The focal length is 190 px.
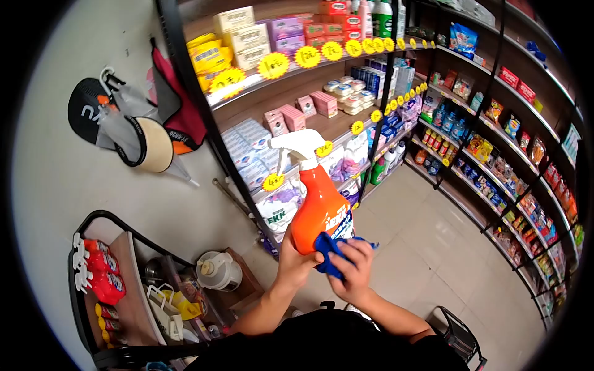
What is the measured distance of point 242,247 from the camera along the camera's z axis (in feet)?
5.303

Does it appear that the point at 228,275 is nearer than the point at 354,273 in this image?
No

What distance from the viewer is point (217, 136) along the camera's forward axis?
452 millimetres

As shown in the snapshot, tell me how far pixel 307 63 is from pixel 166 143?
52.7cm

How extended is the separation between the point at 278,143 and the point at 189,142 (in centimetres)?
63.5

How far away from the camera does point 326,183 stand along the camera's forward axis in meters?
0.325

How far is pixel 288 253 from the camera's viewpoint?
0.332 meters

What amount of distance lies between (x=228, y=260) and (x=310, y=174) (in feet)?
3.680

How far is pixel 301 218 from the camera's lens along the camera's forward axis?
320 mm

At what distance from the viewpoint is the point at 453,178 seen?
193.8cm

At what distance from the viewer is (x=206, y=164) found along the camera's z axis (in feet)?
2.986

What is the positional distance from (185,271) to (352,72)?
188.5 centimetres

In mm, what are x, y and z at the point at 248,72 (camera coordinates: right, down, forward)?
(-149, -308, 453)

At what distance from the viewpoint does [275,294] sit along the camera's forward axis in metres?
0.318

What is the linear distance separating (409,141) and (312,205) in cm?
212.5

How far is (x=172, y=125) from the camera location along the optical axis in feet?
2.044

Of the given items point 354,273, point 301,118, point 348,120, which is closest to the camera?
point 354,273

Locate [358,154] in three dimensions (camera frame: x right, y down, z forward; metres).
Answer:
(0.358, -0.175, 1.146)

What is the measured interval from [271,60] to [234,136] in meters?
0.406

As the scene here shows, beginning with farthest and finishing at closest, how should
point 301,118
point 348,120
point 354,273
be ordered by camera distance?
point 348,120 > point 301,118 > point 354,273

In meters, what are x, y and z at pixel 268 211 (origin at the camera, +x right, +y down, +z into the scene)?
(-0.164, 0.142, 0.912)
